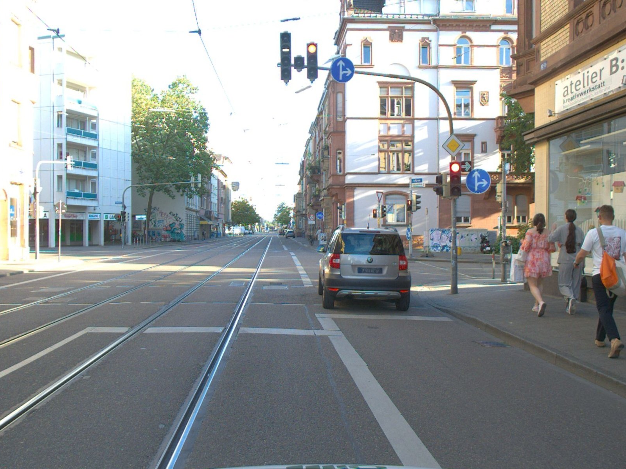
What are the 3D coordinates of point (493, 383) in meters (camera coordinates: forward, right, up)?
(6.94, 1.97, -1.55)

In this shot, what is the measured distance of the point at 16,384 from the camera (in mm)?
6497

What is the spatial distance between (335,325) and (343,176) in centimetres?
3987

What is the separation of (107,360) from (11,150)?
2382cm

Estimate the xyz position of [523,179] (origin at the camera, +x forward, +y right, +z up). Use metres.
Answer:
(47.90, 15.90, 3.92)

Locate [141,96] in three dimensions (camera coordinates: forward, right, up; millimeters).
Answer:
(72221, -19713, 15137)

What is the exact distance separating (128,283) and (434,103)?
35240 millimetres

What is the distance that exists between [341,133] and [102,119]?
27472 millimetres

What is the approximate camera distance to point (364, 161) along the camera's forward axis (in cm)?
4862

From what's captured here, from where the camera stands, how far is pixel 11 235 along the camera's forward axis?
28245 millimetres

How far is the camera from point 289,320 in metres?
11.3

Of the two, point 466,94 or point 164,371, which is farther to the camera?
point 466,94

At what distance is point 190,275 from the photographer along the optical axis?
72.3ft

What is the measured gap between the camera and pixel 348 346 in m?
8.82

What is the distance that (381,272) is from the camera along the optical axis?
12.4 meters

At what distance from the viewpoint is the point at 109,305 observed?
1411 centimetres

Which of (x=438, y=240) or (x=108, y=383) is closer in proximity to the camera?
(x=108, y=383)

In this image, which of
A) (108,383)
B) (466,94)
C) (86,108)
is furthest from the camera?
(86,108)

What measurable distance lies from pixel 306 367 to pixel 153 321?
4.57 m

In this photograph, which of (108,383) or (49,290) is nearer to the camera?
(108,383)

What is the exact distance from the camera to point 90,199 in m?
60.0

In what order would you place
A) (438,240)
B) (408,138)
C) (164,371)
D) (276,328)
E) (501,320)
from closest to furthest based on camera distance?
1. (164,371)
2. (276,328)
3. (501,320)
4. (438,240)
5. (408,138)

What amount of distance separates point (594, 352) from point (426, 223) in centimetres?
4137
